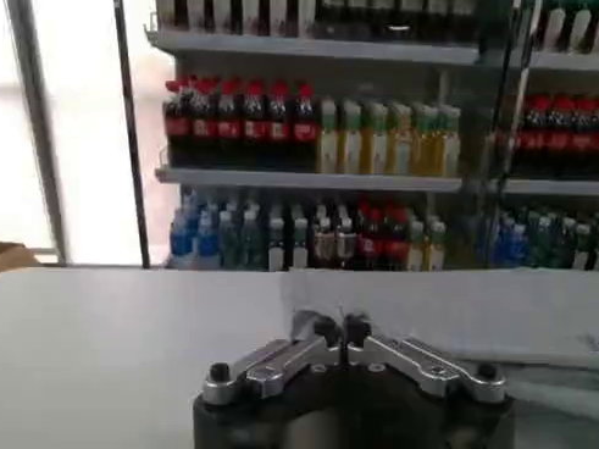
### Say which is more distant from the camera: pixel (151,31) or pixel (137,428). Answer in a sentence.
Depth comparison of pixel (151,31) and pixel (137,428): the farther is pixel (151,31).

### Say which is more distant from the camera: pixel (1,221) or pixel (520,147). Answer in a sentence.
Depth comparison of pixel (1,221) and pixel (520,147): the farther is pixel (1,221).

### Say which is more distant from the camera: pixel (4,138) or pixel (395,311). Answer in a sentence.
Depth comparison of pixel (4,138) and pixel (395,311): the farther is pixel (4,138).

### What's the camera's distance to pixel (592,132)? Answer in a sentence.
The camera is separated from pixel (592,132) by 117 cm.

